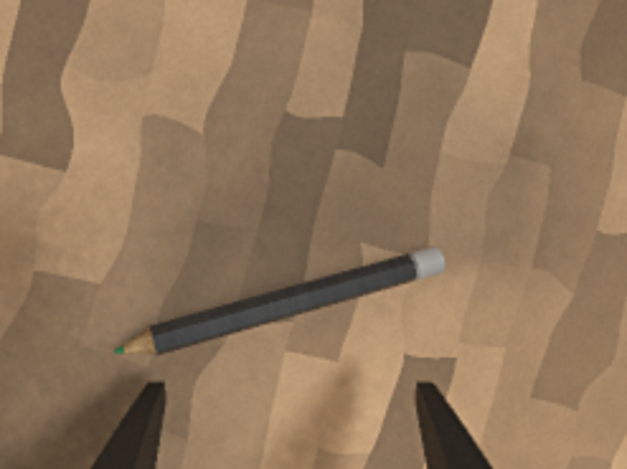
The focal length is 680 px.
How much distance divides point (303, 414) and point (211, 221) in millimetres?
66

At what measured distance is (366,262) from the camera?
0.211m

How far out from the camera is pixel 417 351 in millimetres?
219

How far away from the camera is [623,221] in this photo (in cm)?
24.0

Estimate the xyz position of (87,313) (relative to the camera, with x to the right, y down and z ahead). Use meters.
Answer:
(-0.063, 0.022, 0.186)

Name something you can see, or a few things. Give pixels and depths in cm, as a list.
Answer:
- pencil (285,302): 19.5 cm

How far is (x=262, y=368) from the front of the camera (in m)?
0.204

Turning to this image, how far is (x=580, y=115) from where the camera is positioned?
9.10 inches

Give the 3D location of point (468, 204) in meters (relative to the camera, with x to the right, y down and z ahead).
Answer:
(0.048, -0.010, 0.221)

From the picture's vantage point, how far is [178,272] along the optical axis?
193 mm

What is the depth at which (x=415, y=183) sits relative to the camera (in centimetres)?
21.4

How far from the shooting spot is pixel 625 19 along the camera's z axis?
0.234 metres
